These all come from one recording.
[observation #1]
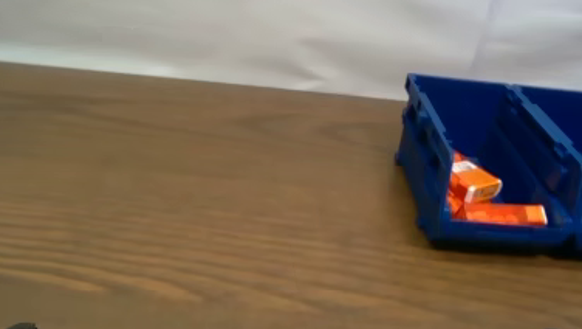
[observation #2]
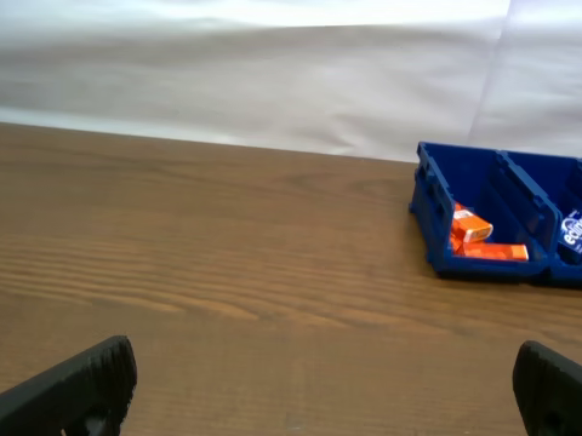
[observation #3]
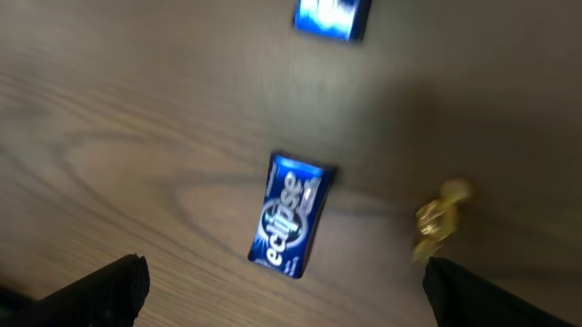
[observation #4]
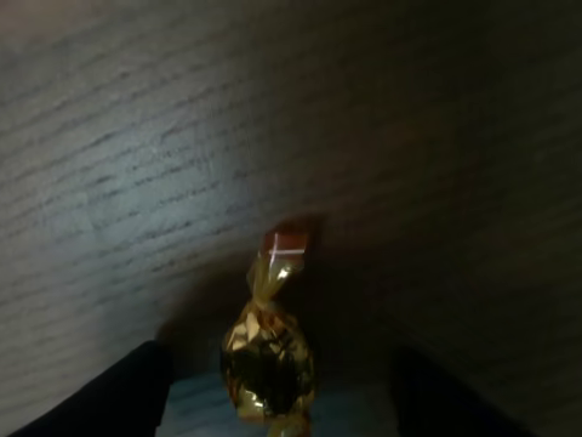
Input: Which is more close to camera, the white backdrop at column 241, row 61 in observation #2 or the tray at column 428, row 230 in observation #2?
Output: tray
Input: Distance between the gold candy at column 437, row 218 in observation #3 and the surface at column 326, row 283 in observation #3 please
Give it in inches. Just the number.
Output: 3.6
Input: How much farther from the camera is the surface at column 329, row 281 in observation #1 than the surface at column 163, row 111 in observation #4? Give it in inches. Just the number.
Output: 10.2
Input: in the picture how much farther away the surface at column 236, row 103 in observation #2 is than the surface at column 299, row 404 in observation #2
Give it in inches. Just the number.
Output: 12.7
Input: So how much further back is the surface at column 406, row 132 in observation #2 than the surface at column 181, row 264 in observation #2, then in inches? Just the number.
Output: 7.8
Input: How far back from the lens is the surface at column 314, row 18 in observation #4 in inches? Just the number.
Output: 3.2
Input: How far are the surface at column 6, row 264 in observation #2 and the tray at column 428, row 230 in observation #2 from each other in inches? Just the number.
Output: 15.7
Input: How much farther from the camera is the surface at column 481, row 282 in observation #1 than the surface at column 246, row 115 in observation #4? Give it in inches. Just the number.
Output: 10.7
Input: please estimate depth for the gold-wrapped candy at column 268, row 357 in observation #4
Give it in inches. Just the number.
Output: 3.3
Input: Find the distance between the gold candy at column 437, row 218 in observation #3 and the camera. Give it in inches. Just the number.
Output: 6.7
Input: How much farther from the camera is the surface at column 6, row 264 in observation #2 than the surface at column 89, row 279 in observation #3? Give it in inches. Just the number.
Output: 11.4
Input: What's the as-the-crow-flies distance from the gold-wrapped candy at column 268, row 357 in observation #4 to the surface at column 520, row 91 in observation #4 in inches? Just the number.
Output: 3.1
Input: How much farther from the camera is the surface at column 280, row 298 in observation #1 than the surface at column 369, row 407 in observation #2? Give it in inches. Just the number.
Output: 2.6
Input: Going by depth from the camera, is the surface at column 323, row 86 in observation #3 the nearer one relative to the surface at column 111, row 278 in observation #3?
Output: no
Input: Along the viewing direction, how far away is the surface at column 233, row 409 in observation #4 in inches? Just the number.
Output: 2.5
